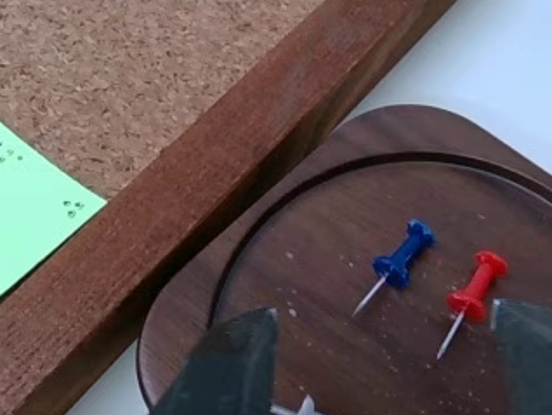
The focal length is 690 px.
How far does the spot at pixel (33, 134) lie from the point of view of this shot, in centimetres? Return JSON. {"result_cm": 15.5}
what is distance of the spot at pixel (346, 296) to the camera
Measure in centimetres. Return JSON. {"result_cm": 13.3}
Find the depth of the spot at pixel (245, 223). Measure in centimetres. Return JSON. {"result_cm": 13.9}
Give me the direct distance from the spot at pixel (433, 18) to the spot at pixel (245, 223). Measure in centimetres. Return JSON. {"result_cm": 8.1}
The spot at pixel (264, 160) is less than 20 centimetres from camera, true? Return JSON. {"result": true}
